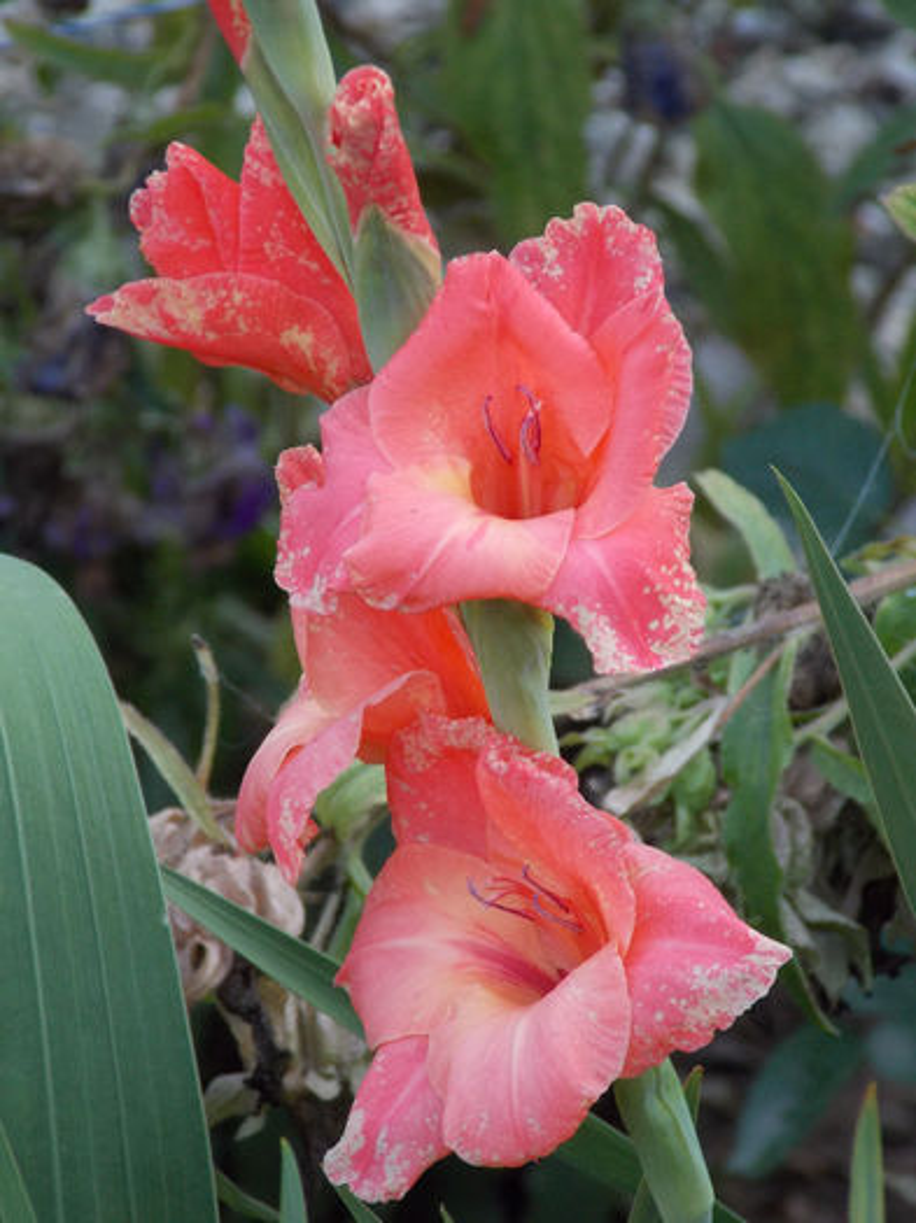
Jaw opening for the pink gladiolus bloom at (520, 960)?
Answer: 92 mm, roughly.
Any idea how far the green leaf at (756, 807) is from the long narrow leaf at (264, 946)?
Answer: Approximately 167 mm.
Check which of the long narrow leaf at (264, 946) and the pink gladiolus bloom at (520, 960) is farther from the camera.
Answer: The long narrow leaf, I'd say.
